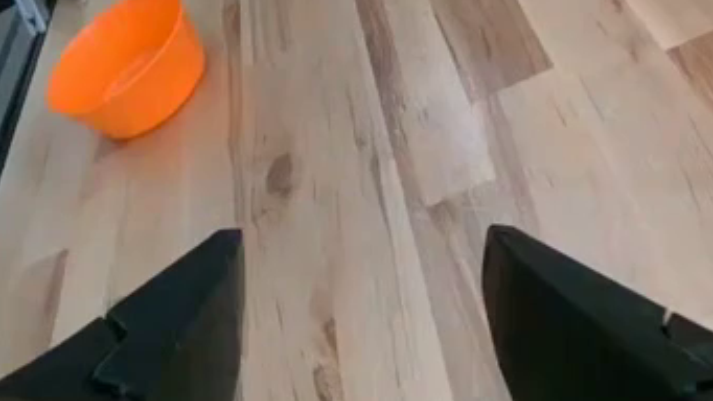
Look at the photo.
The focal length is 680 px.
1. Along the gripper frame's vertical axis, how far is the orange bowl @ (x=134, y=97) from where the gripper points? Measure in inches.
Down: 2.9 inches
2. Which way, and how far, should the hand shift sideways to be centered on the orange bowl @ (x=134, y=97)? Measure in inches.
Left: 4.9 inches
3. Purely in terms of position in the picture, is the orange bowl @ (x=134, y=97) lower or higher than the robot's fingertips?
Higher
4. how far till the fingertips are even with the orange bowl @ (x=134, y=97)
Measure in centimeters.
Approx. 33.1 centimeters
